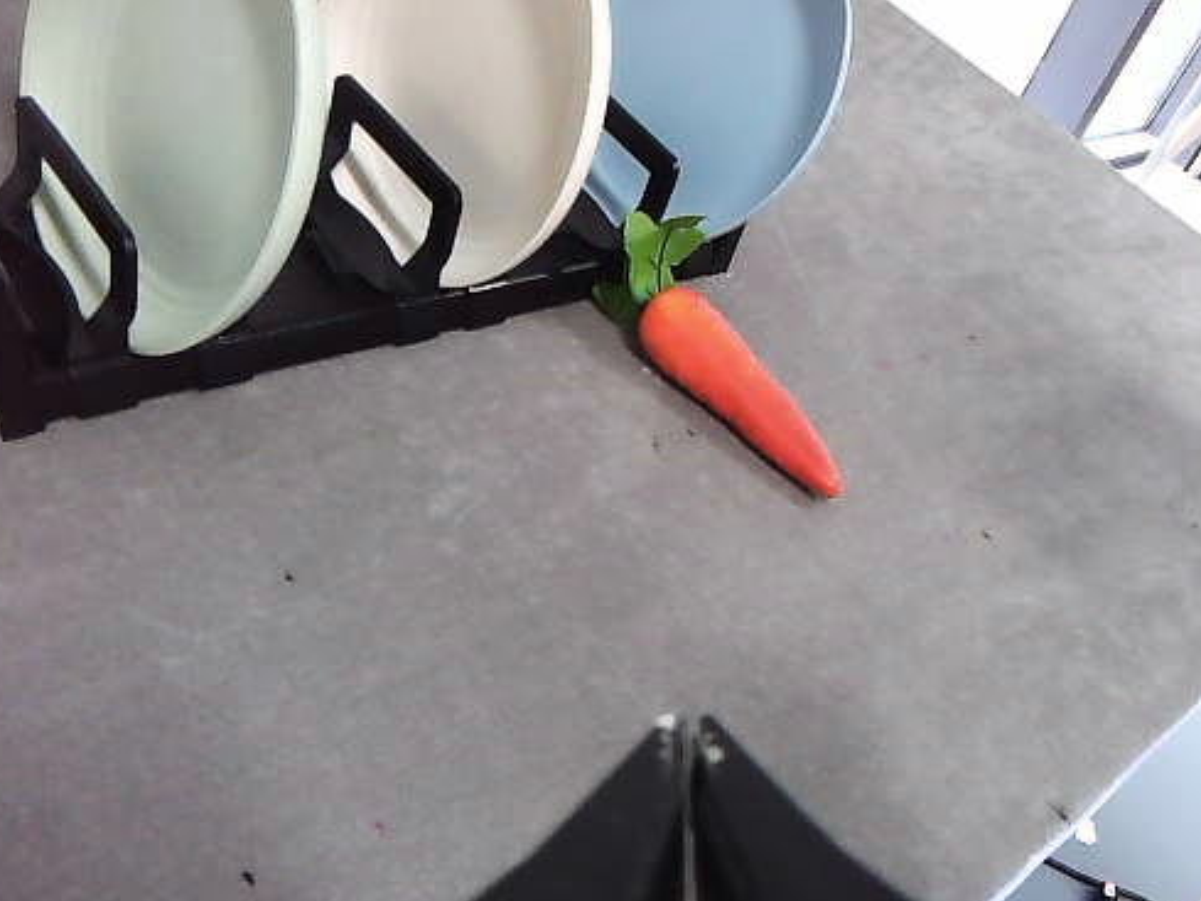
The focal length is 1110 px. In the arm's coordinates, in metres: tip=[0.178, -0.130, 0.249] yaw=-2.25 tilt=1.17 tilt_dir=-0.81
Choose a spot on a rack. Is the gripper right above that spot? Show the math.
Rack: pixel (50, 362)
Going straight down, the gripper lands: below the image
Error right in the image ≈ -0.195 m
Error up in the image ≈ 0.278 m
Image right, in the arm's axes = (cos(yaw), sin(yaw)) = (cos(-2.25), sin(-2.25)) = (-0.628, -0.778)
Image up, in the arm's axes = (-sin(yaw), cos(yaw)) = (0.778, -0.628)
Move = error right × image right + error up × image up = -0.195 × (-0.628, -0.778) + 0.278 × (0.778, -0.628) = (0.339, -0.023) m
Target = tip + move = (0.178, -0.130) + (0.339, -0.023) = (0.517, -0.153) m
Length of the move = √(0.339² + (-0.023)²) = 0.340 m
Lined up (within 0.02 m)? 0.340 ≥ 0.02, so no
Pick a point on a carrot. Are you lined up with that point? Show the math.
Carrot: pixel (688, 342)
Going straight down, the gripper lands: below the image
Error right in the image ≈ 0.061 m
Error up in the image ≈ 0.395 m
Image right, in the arm's axes = (cos(yaw), sin(yaw)) = (cos(-2.25), sin(-2.25)) = (-0.628, -0.778)
Image up, in the arm's axes = (-sin(yaw), cos(yaw)) = (0.778, -0.628)
Move = error right × image right + error up × image up = 0.061 × (-0.628, -0.778) + 0.395 × (0.778, -0.628) = (0.269, -0.296) m
Target = tip + move = (0.178, -0.130) + (0.269, -0.296) = (0.447, -0.426) m
Length of the move = √(0.269² + (-0.296)²) = 0.400 m
Lined up (within 0.02 m)? 0.400 ≥ 0.02, so no
